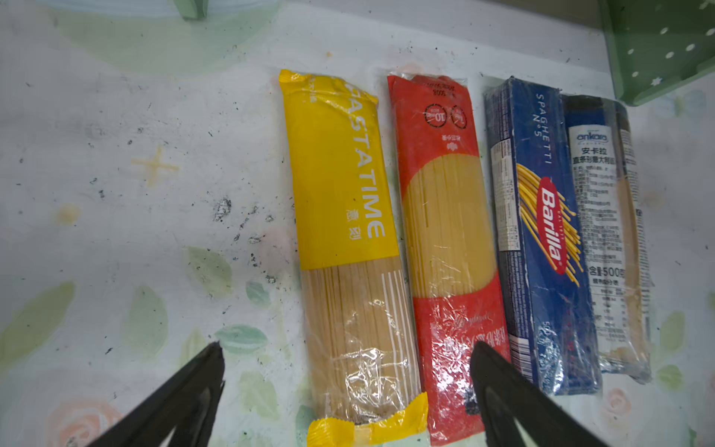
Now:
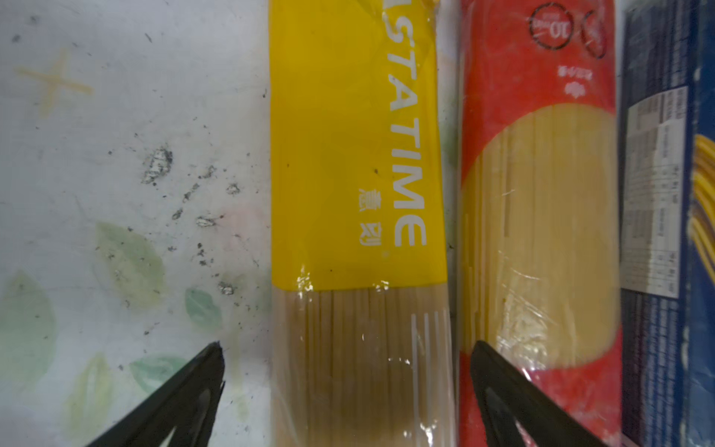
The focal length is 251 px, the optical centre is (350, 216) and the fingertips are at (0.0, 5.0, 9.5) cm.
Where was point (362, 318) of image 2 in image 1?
[355, 279]
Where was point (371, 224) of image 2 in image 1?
[355, 228]
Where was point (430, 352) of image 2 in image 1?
[393, 293]
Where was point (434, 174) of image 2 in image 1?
[385, 197]
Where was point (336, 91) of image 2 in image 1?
[328, 159]
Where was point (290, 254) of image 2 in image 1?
[312, 248]
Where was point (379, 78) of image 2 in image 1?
[350, 150]
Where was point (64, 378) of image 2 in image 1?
[174, 347]
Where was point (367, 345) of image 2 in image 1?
[359, 293]
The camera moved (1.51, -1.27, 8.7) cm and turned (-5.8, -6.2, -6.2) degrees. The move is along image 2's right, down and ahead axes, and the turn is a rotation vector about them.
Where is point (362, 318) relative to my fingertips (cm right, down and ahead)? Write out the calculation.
In image 1: (355, 279)
Lens distortion: small
Corrected for the turn = (355, 279) rotated by (5.8, 6.2, 6.2) degrees = (377, 255)
Parallax in y = 255 - 318 = -63 px
Pixels from centre = 255 - 216 = 39 px
Depth = (focal length × move down - pixels from centre × move ahead) / parallax = (251 × (-1.27) - 39 × 8.7) / (-63) = (-318.77 - 339.3) / (-63) = -658.07 / (-63) = 10.4 cm
Right of the camera ≈ 0.5 cm
Down from the camera ≈ 4.0 cm
Offset = (right, down, depth) - fingertips = (0.5, 4.0, 10.4) - (0.0, 5.0, 9.5) = (0.5, -1.0, 0.9) cm
If I closed now, would that point be between the fingertips? maybe
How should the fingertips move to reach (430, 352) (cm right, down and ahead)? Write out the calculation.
In image 1: (393, 293)
Lens distortion: small
Corrected for the turn = (393, 293) rotated by (5.8, 6.2, 6.2) degrees = (413, 273)
Parallax in y = 273 - 352 = -79 px
Pixels from centre = 273 - 216 = 57 px
Depth = (focal length × move down - pixels from centre × move ahead) / parallax = (251 × (-1.27) - 57 × 8.7) / (-79) = (-318.77 - 495.9) / (-79) = -814.67 / (-79) = 10.3 cm
Right of the camera ≈ 3.3 cm
Down from the camera ≈ 5.2 cm
Offset = (right, down, depth) - fingertips = (3.3, 5.2, 10.3) - (0.0, 5.0, 9.5) = (3.3, 0.2, 0.8) cm
If I closed now, would that point be between the fingertips? maybe
